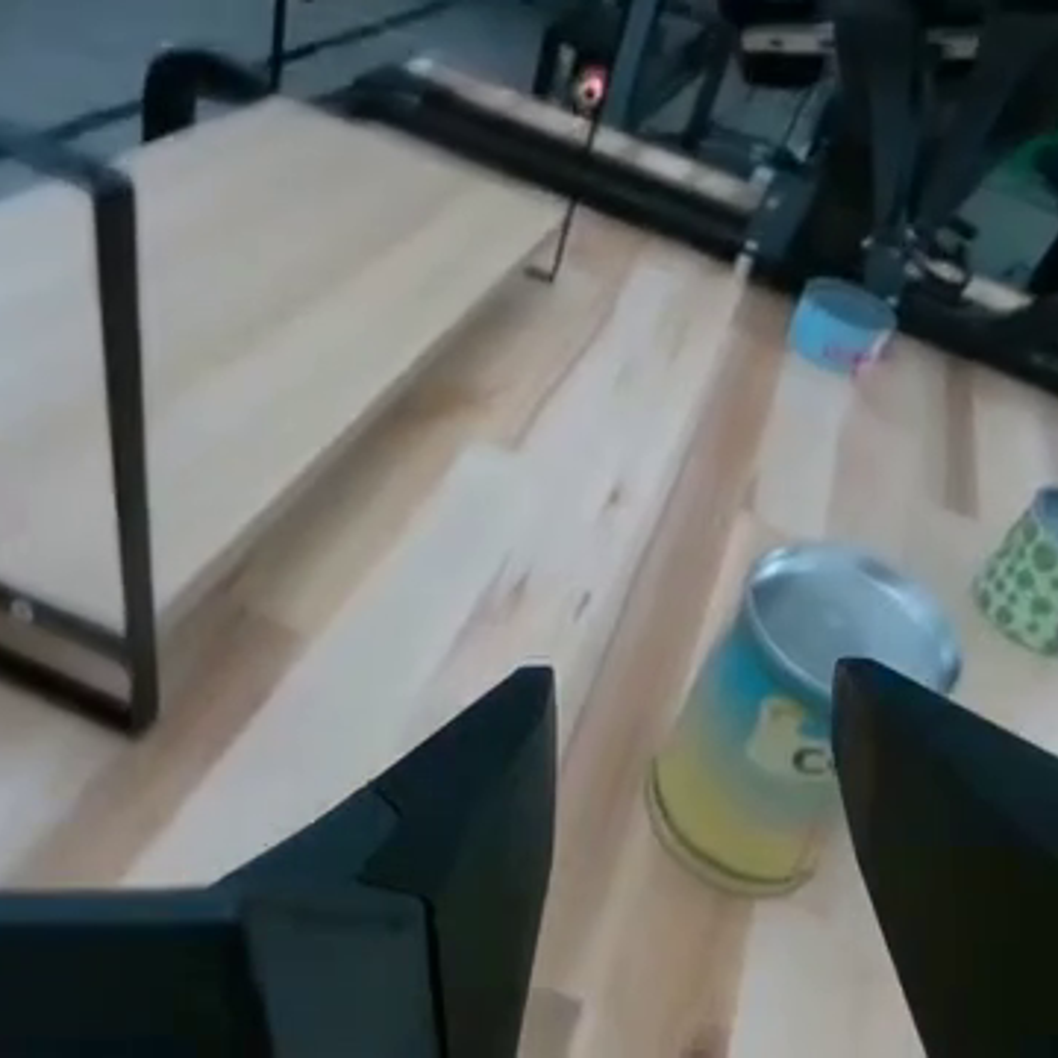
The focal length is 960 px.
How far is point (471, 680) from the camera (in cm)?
35.1
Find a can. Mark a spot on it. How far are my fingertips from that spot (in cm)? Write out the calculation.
Where the fingertips would meet: at (694, 705), depth ≈ 11.0 cm
Can: at (803, 721), depth ≈ 26.2 cm
Ahead = object depth - fingertip depth = 26.2 - 11.0 = 15.2 cm
Right of the fingertips ≈ 4.4 cm
Down from the fingertips ≈ 3.1 cm
Total distance = √(ahead² + right² + down²) = √(15.2² + 4.4² + 3.1²) = 16.1 cm
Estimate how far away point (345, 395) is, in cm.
38.2
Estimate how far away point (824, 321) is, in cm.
62.0
